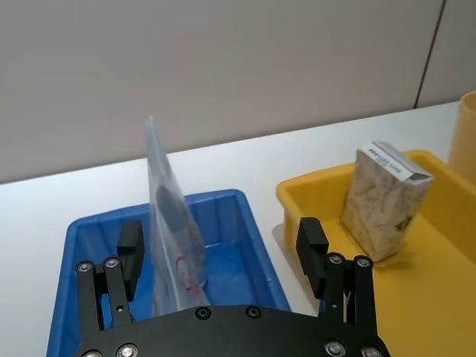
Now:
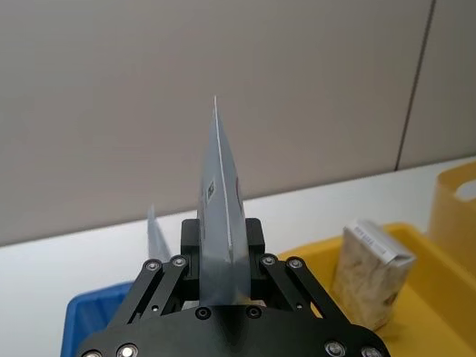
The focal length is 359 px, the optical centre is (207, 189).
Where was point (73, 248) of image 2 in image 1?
[75, 180]
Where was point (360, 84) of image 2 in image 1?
[382, 4]
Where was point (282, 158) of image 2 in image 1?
[293, 89]
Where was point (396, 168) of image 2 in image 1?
[415, 106]
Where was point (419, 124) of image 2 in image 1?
[444, 54]
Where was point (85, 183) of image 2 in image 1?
[86, 111]
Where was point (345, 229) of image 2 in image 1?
[358, 151]
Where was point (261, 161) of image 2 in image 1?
[271, 92]
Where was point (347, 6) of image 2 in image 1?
out of view
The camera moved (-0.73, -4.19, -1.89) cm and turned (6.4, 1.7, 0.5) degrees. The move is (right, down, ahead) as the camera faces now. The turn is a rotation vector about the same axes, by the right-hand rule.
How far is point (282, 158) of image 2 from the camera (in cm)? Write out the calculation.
In image 1: (293, 89)
Lens distortion: small
Without the rotation = (293, 89) rotated by (-6.4, -1.7, -0.5) degrees = (279, 131)
Parallax in y = 131 - 158 = -27 px
Pixels from centre = 131 - 189 = -58 px
Depth = (focal length * move down - pixels from centre * move ahead) / parallax = (359 * (-4.19) - (-58) * (-1.89)) / (-27) = (-1504.21 - 109.62) / (-27) = -1613.83 / (-27) = 59.8 cm
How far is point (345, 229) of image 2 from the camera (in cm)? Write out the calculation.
In image 1: (358, 151)
Lens distortion: small
Without the rotation = (358, 151) rotated by (-6.4, -1.7, -0.5) degrees = (345, 190)
Parallax in y = 190 - 229 = -39 px
Pixels from centre = 190 - 189 = 1 px
Depth = (focal length * move down - pixels from centre * move ahead) / parallax = (359 * (-4.19) - 1 * (-1.89)) / (-39) = (-1504.21 - (-1.89)) / (-39) = -1502.32 / (-39) = 38.5 cm
